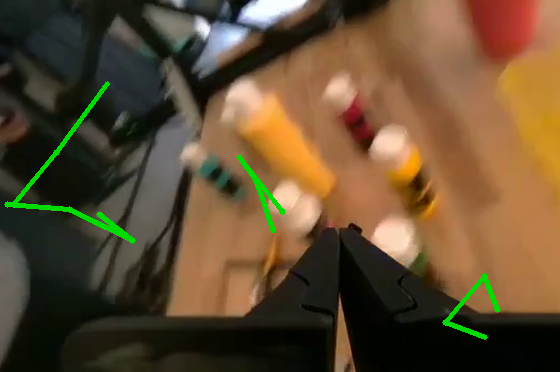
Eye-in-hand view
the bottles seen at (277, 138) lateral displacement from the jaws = 1.7 inches left
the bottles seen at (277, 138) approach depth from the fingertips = 9.1 inches
